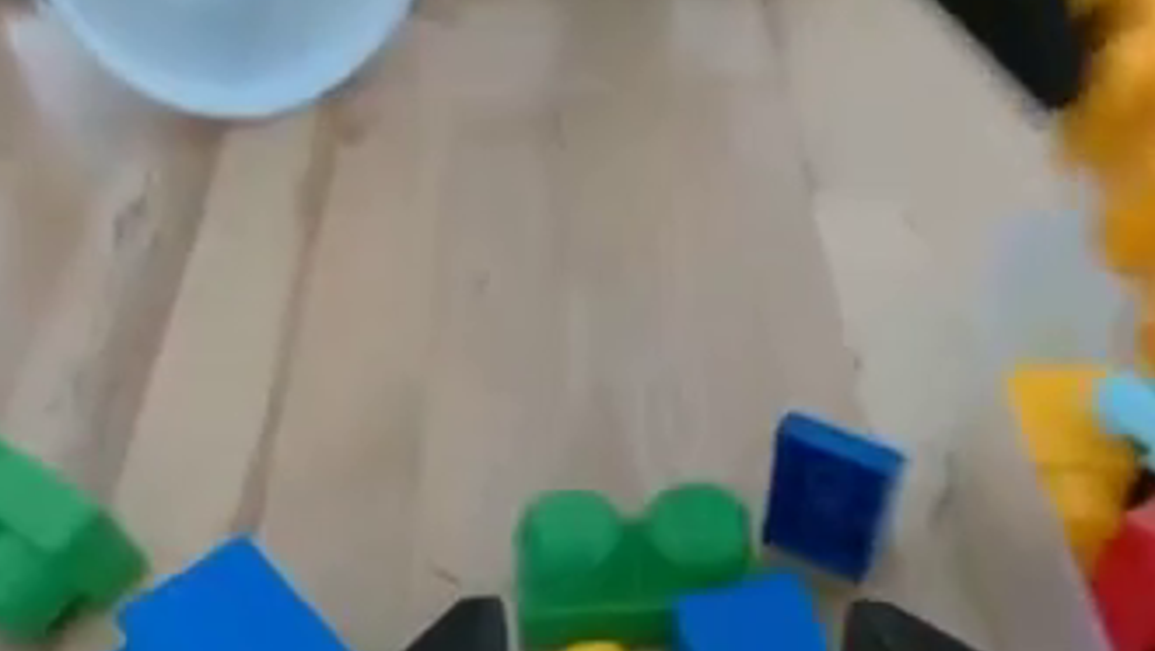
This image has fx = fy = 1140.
Q: If the blue block at pixel (834, 477) were slid straight up to the top edge of the photo, would it still be in the left half?
A: no
Q: If x runs from the photo's left edge rightward, is the green block at pixel (610, 568)'s x minus the blue block at pixel (834, 477)'s x negative?
A: yes
